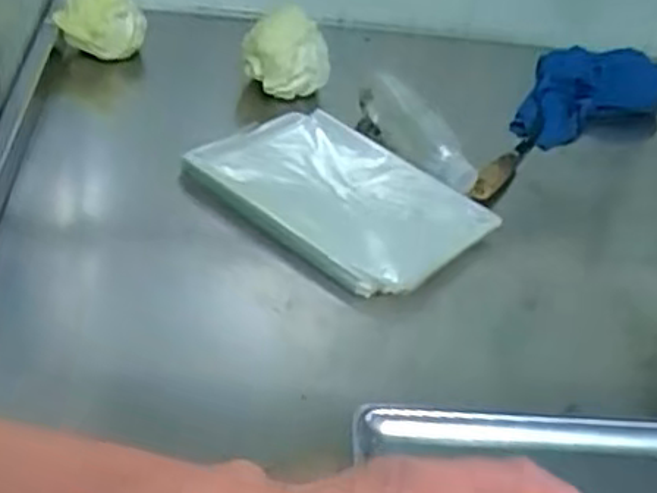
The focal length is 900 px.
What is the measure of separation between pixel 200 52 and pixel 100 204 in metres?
0.318

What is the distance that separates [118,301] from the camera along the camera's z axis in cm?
139.8

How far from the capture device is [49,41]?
1.025m

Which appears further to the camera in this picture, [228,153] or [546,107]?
[546,107]

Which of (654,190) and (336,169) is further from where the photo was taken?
(654,190)

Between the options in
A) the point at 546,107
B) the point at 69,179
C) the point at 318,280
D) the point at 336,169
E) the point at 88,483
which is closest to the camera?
the point at 88,483

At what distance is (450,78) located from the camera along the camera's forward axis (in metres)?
1.163

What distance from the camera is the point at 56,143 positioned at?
51.56 inches

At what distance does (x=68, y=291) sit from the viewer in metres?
1.396

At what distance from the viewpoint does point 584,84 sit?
42.74 inches

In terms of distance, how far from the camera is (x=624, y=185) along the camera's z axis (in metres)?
1.148

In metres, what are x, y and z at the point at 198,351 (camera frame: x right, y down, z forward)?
(-0.205, 0.166, 1.407)

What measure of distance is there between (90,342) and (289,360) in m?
0.321

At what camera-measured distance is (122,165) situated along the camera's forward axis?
1.307m

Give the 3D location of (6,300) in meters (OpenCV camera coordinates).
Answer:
(-0.505, 0.084, 1.392)

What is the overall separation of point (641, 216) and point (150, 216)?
2.279 feet

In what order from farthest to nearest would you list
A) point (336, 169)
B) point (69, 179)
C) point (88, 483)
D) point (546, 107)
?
point (69, 179) → point (546, 107) → point (336, 169) → point (88, 483)

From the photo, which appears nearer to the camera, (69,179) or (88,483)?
(88,483)

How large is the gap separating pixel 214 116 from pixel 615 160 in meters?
0.524

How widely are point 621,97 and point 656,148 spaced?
98 millimetres

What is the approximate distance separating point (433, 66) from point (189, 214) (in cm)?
43.0

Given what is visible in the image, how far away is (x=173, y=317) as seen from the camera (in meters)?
1.404

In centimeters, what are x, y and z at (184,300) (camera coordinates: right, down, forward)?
(-22.6, 8.4, 139.3)
